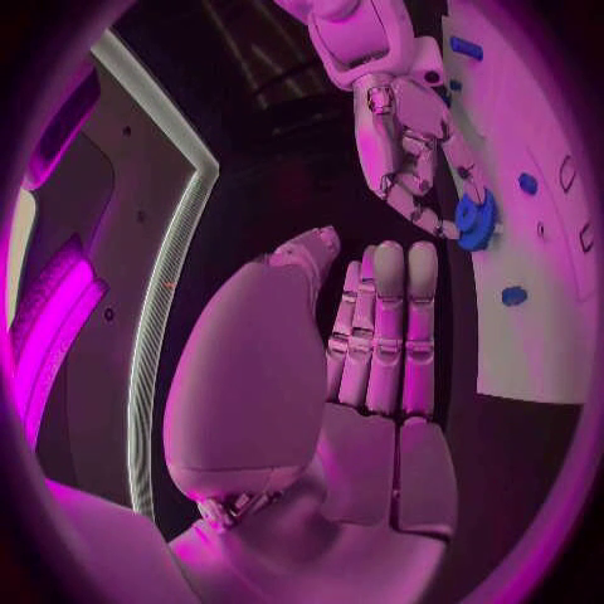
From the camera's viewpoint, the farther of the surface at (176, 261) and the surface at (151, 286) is the surface at (176, 261).
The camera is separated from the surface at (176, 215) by 1.047 metres.
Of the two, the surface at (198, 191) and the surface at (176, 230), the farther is the surface at (198, 191).
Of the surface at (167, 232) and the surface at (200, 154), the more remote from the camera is the surface at (200, 154).
